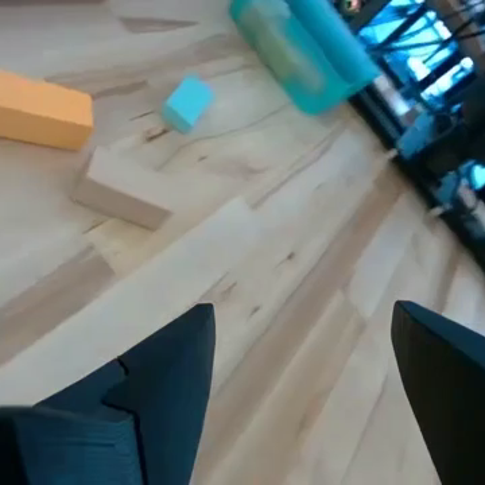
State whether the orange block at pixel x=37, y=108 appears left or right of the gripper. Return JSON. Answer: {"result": "left"}
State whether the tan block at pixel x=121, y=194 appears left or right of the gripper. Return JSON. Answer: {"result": "left"}
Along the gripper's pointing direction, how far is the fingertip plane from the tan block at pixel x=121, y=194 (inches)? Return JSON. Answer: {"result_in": 7.3}
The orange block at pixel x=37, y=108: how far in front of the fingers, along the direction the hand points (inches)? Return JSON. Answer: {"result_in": 7.4}
